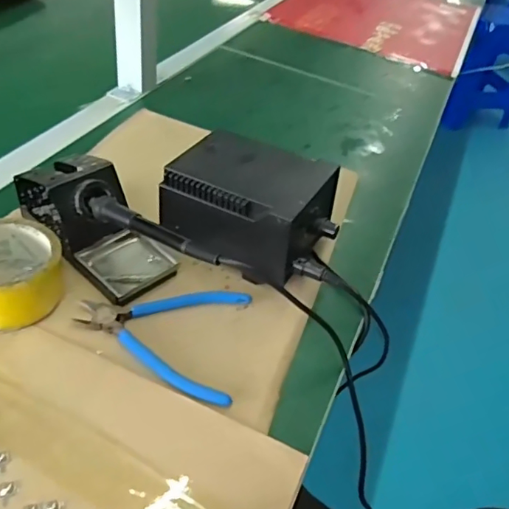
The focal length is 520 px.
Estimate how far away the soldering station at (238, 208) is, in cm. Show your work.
Edge pixels: (161, 182), (335, 237)
Real size across the view ~ 17.9 cm
Size in the image = sqrt((335 - 161)**2 + (237 - 182)**2) = 182 px
Depth = focal length * real size / size in the image = 520 * 17.9 / 182 = 51.1 cm
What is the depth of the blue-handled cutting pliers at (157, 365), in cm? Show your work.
Edge pixels: (80, 303), (250, 303)
Real size across the view ~ 14.2 cm
Size in the image = 250 - 80 = 170 px
Depth = focal length * real size / size in the image = 520 * 14.2 / 170 = 43.4 cm
